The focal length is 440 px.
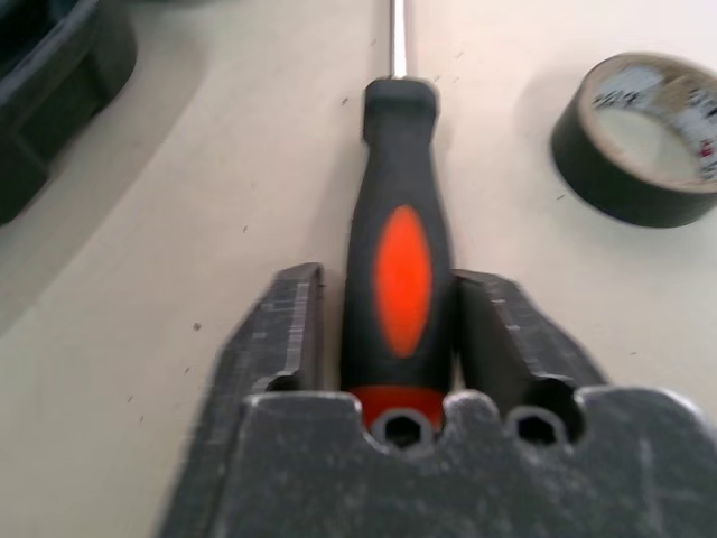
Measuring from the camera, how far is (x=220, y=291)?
0.108 meters

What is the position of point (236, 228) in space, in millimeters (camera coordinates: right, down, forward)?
(-30, -10, 116)

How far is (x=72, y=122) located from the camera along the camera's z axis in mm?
118

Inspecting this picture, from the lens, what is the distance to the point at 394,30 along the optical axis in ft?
0.488

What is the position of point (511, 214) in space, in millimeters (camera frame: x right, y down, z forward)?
(42, -14, 120)

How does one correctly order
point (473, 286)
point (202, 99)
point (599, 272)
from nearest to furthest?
point (473, 286) → point (599, 272) → point (202, 99)

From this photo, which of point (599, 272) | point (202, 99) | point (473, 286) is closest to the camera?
point (473, 286)

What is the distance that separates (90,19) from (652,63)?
5.95 inches

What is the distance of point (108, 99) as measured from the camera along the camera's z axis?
0.129 metres

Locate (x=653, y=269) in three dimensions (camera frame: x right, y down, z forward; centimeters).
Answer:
(7.7, 0.1, 11.4)

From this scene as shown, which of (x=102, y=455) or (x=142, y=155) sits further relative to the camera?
(x=142, y=155)

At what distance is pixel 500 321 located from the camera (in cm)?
7.2

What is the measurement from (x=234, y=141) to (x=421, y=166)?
0.057m

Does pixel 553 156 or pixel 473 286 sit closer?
pixel 473 286

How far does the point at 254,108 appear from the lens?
134mm

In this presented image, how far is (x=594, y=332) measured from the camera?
0.349 ft

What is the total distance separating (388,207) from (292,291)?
0.093ft

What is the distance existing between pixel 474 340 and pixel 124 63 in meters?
0.127

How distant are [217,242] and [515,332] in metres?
0.076

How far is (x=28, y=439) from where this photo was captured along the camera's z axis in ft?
0.303

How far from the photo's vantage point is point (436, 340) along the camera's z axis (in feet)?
0.275

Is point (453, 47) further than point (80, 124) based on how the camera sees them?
Yes
